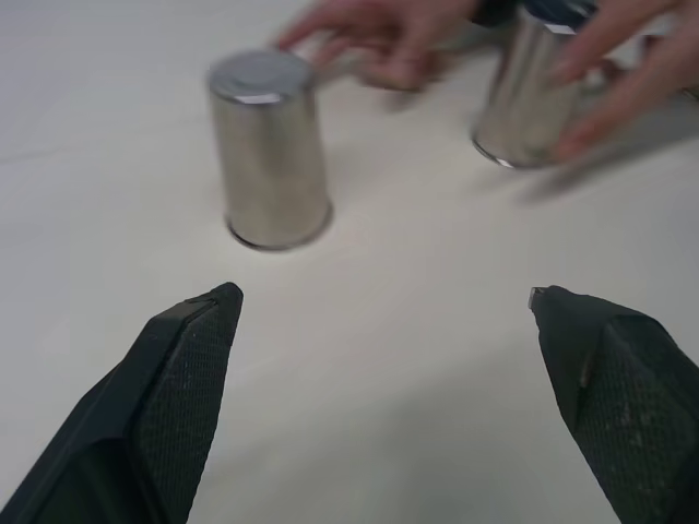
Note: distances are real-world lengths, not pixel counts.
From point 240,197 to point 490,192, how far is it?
145mm

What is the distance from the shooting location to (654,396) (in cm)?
6.1

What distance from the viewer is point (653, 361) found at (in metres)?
0.063

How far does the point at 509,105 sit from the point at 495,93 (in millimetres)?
14

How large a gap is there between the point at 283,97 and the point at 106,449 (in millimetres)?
164

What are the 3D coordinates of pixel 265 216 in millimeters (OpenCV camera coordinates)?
(-44, -25, 226)

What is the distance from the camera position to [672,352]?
2.55 inches

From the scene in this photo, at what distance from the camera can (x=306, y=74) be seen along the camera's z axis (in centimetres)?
19.2

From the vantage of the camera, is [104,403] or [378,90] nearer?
[104,403]

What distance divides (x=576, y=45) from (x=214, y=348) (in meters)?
0.231

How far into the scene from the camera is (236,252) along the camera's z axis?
22.8cm

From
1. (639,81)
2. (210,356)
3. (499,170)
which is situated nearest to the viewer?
(210,356)

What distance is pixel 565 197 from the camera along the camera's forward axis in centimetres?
25.5

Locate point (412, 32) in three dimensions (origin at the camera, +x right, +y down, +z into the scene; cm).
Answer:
(4.2, -15.7, 28.9)

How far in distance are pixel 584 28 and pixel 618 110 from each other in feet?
0.151

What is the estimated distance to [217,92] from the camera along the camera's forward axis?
0.601 feet

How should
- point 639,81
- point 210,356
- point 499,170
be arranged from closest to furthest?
point 210,356 → point 639,81 → point 499,170

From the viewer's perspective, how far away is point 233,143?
0.655 ft

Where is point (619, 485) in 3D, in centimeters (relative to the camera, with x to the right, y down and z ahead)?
(4.4, 3.6, 6.9)

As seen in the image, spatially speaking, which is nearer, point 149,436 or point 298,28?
point 149,436

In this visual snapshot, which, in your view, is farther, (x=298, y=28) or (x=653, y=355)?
(x=298, y=28)

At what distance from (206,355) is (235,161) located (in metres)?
0.145

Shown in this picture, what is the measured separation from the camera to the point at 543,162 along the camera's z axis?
275 millimetres
